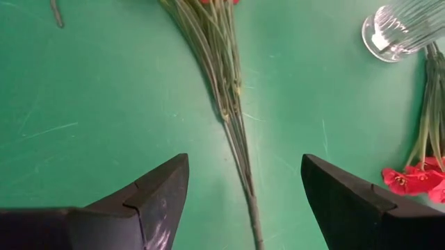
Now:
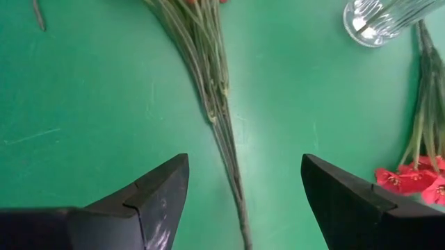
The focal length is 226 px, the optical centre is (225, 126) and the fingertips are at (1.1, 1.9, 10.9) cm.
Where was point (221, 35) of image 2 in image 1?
[234, 34]
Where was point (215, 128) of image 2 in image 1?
[227, 126]
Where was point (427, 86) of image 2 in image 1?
[433, 88]
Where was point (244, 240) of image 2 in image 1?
[254, 236]
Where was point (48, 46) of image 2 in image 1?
[64, 43]
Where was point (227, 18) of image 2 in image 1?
[241, 18]
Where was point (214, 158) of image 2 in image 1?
[225, 155]
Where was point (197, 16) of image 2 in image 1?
[212, 15]
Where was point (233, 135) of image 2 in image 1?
[245, 132]
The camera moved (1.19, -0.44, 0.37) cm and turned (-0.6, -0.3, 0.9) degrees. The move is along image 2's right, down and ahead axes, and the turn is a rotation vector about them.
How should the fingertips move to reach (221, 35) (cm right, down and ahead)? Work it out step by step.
Match in image 1: (234, 34)
Lens distortion: small
Without the rotation = (234, 34) rotated by (0.6, 0.3, -0.9) degrees = (234, 31)
Parallax in x = 234 - 221 = 13 px
Pixels from centre = 234 - 225 = 9 px
Depth = (focal length * move right - pixels from centre * move ahead) / parallax = (226 * 1.19 - 9 * 0.37) / 13 = (268.94 - 3.33) / 13 = 265.61 / 13 = 20.4 cm
Right of the camera = (x - centre x) * depth / focal length = (221 - 225) * 20.4 / 226 = -0.4 cm
Down from the camera = (y - centre y) * depth / focal length = (35 - 126) * 20.4 / 226 = -8.2 cm
Offset = (right, down, depth) - fingertips = (-0.4, -8.2, 20.4) - (1.1, 1.9, 10.9) = (-1.5, -10.1, 9.5) cm
Between the fingers? no
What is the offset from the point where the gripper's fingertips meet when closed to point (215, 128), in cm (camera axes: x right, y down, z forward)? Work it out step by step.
Match in image 1: (227, 126)
Lens distortion: small
Without the rotation = (227, 126) rotated by (0.6, 0.3, -0.9) degrees = (228, 124)
Parallax in x = 228 - 215 = 13 px
Pixels from centre = 228 - 225 = 3 px
Depth = (focal length * move right - pixels from centre * move ahead) / parallax = (226 * 1.19 - 3 * 0.37) / 13 = (268.94 - 1.11) / 13 = 267.83 / 13 = 20.6 cm
Right of the camera = (x - centre x) * depth / focal length = (215 - 225) * 20.6 / 226 = -0.9 cm
Down from the camera = (y - centre y) * depth / focal length = (128 - 126) * 20.6 / 226 = 0.2 cm
Offset = (right, down, depth) - fingertips = (-0.9, 0.2, 20.6) - (1.1, 1.9, 10.9) = (-2.0, -1.7, 9.7) cm
Between the fingers? no
